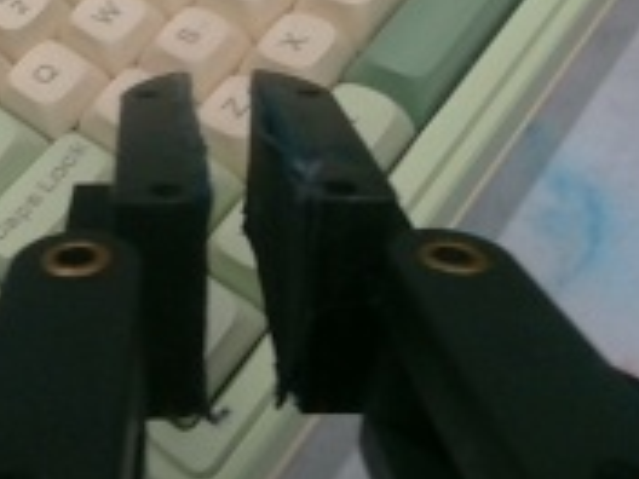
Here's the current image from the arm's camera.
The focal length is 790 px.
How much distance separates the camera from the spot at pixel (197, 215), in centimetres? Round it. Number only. 8
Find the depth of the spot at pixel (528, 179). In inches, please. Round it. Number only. 7
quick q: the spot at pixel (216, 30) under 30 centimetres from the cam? Yes
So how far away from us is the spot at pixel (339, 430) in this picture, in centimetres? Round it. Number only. 15
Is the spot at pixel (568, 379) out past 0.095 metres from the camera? No
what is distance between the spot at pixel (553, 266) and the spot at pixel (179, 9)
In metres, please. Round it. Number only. 0.09
